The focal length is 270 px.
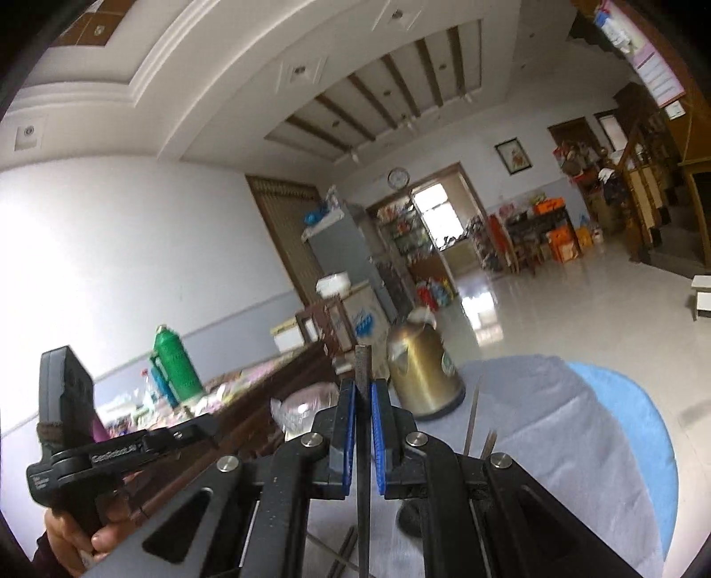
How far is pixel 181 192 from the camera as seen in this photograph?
175.3cm

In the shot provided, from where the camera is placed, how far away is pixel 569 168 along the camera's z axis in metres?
2.950

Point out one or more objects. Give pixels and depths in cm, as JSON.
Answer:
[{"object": "grey cloth", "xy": [556, 427], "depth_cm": 30.9}]

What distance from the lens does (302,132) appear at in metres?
2.562

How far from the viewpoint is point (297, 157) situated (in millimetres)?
2948

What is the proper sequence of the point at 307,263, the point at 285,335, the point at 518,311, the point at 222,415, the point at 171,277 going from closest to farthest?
the point at 222,415 < the point at 171,277 < the point at 285,335 < the point at 518,311 < the point at 307,263

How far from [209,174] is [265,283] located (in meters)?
1.246

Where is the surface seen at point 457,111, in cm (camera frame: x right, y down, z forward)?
(148.3, -308.2, 313.1)

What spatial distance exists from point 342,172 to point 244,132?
231.1 centimetres

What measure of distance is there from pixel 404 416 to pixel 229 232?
2476 mm

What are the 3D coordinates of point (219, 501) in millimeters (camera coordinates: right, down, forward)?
(-35, 47, 50)

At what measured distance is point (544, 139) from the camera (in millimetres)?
3001

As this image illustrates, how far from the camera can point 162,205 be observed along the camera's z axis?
1.563 meters

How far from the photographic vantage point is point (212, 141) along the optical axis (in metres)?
1.833

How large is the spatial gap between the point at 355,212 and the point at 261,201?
109.1cm

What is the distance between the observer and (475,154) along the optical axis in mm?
3567

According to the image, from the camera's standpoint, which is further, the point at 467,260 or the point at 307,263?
the point at 467,260

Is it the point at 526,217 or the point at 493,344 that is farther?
the point at 526,217
